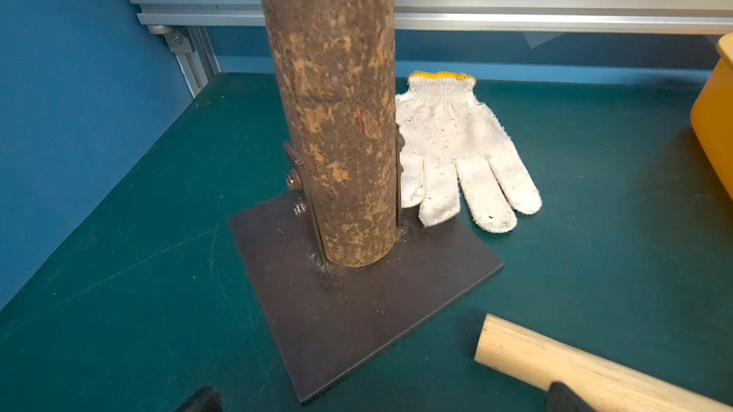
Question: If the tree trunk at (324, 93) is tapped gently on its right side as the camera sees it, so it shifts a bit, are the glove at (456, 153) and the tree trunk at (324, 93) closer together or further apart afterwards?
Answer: Further apart

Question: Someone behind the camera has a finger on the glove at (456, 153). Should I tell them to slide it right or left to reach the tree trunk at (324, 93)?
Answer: Left

